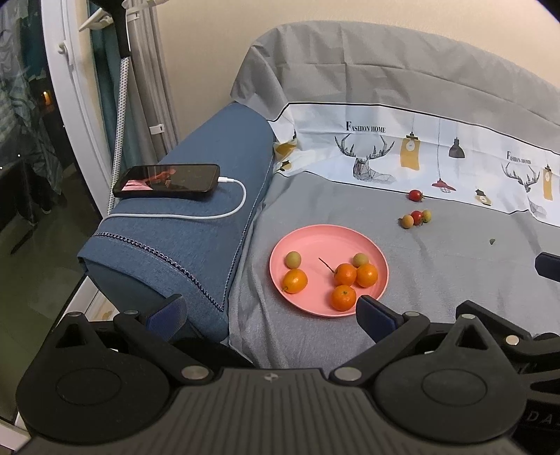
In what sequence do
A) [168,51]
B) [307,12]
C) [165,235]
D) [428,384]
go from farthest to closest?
[168,51] > [307,12] > [165,235] > [428,384]

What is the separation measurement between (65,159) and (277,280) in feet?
5.300

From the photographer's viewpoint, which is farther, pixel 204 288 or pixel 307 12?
pixel 307 12

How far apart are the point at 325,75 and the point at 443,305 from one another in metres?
0.659

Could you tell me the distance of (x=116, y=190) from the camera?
0.335 metres

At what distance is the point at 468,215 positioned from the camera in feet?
1.737

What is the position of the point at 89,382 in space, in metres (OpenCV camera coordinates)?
(-0.047, 0.038, 0.046)

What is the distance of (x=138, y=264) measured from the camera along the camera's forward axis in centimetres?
25.6

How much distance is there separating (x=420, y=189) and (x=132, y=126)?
0.911 m

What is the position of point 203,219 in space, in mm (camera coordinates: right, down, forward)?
(-90, -18, 325)

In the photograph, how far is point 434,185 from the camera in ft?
2.056

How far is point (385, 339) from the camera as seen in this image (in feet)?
0.251

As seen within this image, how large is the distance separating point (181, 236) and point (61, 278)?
959 mm

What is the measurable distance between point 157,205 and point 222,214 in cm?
9.1

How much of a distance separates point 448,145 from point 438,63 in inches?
10.55

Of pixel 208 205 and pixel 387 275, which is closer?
pixel 208 205

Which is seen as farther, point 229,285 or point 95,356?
point 229,285

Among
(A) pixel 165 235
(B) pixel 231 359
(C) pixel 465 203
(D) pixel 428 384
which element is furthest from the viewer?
(C) pixel 465 203

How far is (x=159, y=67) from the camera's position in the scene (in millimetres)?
808

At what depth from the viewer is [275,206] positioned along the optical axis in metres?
0.549

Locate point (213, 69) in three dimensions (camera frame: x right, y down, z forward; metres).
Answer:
(-0.234, -0.643, 0.851)

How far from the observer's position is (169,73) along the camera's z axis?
2.888ft

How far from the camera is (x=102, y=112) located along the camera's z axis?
0.699 meters
